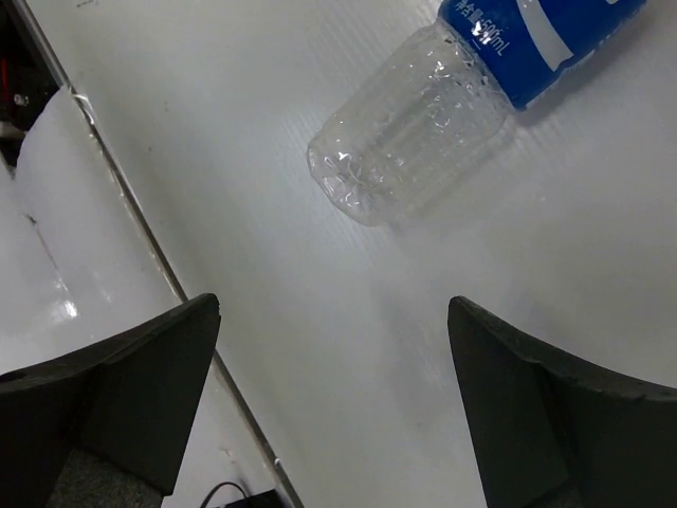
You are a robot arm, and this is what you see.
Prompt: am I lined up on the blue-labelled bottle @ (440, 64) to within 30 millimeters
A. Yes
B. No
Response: B

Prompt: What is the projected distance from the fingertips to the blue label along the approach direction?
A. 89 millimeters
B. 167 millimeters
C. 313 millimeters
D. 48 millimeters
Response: A

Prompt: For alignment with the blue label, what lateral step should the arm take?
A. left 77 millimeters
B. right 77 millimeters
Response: B

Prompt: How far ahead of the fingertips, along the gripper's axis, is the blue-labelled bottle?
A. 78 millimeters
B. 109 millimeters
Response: B

